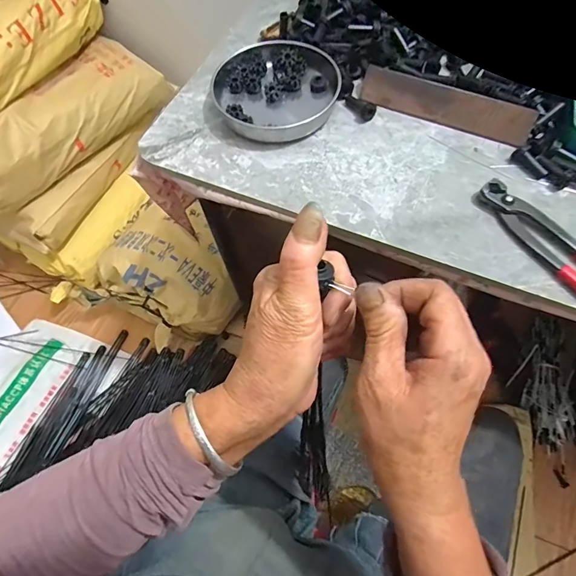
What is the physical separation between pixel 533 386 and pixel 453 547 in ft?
3.318

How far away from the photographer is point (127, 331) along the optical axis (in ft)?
3.902

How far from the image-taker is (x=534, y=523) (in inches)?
36.61

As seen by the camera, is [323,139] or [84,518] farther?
[323,139]

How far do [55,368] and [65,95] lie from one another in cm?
74.8

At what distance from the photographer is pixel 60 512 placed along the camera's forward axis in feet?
0.770

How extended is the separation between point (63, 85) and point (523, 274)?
1137 millimetres

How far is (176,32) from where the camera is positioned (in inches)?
63.15

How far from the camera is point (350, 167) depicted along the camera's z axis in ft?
1.351

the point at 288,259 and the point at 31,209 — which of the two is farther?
the point at 31,209

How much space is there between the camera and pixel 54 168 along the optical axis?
1005mm

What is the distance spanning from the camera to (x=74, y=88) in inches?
39.65

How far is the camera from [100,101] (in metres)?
1.027

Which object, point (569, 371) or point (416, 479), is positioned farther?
point (569, 371)

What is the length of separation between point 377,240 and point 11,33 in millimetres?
982

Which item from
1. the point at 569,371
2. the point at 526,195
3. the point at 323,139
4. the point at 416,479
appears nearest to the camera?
the point at 416,479

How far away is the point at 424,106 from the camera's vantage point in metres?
0.434

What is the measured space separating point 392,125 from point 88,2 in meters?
1.023

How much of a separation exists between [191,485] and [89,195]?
1.063 meters

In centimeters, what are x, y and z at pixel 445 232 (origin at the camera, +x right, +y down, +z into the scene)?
(15.0, -5.3, 37.3)

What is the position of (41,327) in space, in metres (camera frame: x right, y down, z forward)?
(-0.755, 0.121, 1.198)

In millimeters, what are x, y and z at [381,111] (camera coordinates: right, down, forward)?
(106, -201, 445)

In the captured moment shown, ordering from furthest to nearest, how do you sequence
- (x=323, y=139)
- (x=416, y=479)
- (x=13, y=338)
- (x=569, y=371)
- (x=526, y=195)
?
(x=13, y=338) > (x=569, y=371) > (x=323, y=139) > (x=526, y=195) > (x=416, y=479)
